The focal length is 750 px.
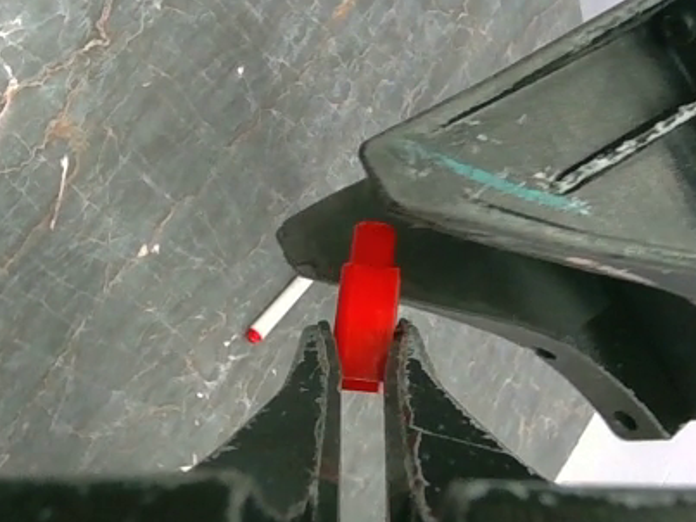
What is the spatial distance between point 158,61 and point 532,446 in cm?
53.7

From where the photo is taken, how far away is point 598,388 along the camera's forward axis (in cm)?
20.4

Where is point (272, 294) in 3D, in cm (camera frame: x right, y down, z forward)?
(-4.5, 2.0, 45.0)

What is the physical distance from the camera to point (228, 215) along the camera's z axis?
41.5cm

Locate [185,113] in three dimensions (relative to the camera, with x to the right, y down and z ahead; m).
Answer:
(-0.083, -0.076, 0.384)

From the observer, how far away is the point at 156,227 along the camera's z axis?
38.4 centimetres

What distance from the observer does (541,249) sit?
135 mm

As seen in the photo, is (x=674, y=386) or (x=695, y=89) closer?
(x=695, y=89)

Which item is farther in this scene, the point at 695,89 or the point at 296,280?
the point at 296,280

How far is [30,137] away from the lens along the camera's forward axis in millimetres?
330

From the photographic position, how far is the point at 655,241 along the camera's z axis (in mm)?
139

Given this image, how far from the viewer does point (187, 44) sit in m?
0.38

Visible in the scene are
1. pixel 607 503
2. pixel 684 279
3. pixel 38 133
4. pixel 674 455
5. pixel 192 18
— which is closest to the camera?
pixel 607 503

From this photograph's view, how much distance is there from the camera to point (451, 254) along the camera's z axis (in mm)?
185

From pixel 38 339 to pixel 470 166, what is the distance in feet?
0.91

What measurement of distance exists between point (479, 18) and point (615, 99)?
43.8cm

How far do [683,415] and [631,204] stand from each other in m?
0.09

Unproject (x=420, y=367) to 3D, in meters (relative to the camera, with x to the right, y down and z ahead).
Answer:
(0.011, 0.015, 0.110)

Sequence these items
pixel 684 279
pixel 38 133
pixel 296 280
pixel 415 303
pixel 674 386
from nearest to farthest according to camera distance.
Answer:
pixel 684 279 < pixel 415 303 < pixel 674 386 < pixel 38 133 < pixel 296 280

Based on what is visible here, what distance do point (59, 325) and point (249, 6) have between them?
19.3cm

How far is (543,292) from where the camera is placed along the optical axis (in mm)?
191

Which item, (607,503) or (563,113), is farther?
(563,113)
